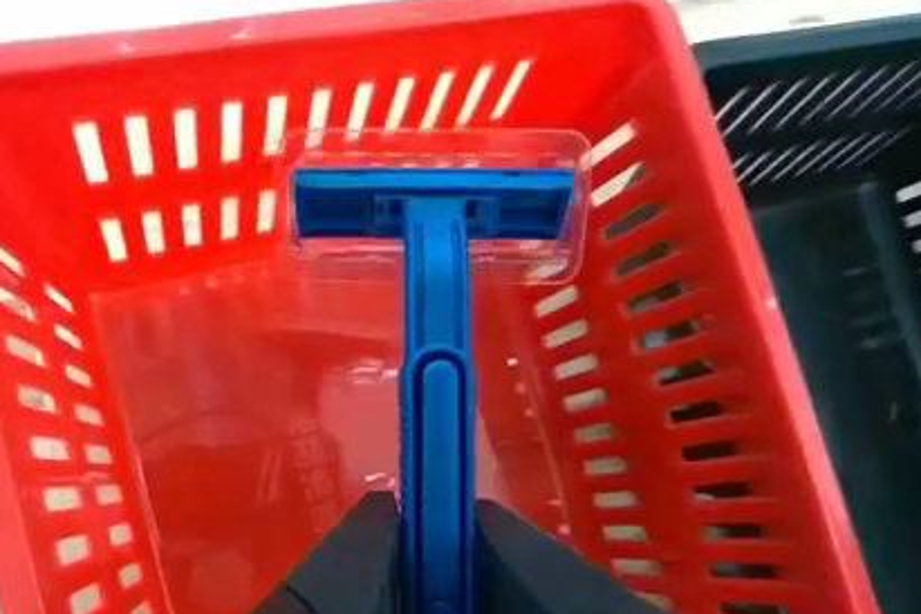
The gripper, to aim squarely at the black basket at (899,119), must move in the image up.
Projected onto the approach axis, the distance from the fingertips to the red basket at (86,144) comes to 1.7 centimeters.
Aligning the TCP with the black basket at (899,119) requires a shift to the right.
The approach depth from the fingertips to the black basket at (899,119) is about 7.6 centimeters.
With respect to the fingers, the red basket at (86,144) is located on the left.
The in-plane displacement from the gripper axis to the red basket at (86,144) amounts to 5.1 centimeters left and 5.4 centimeters up.
